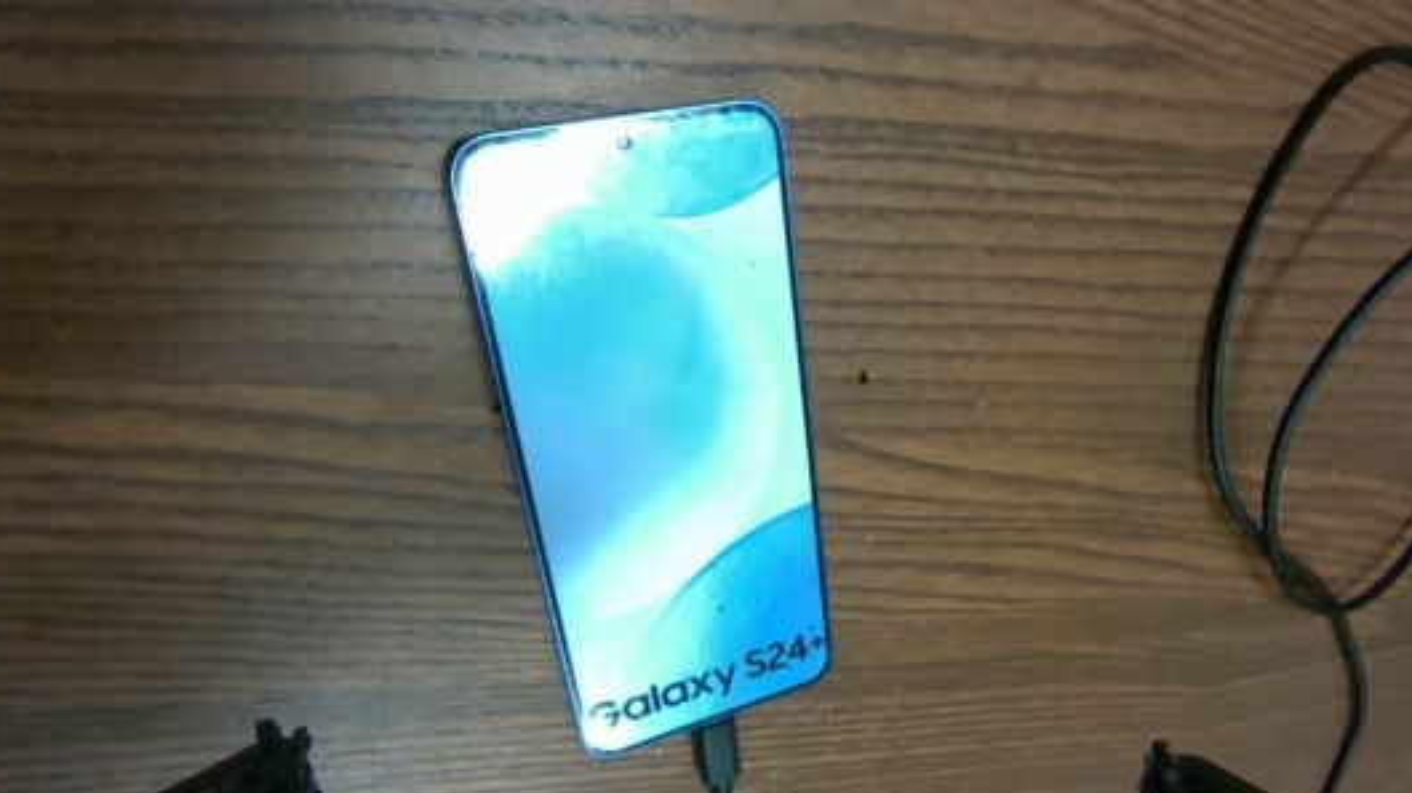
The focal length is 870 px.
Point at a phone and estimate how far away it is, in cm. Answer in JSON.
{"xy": [617, 209], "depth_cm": 19.1}
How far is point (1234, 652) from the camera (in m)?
0.348
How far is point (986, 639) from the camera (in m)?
0.289
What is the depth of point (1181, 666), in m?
0.337
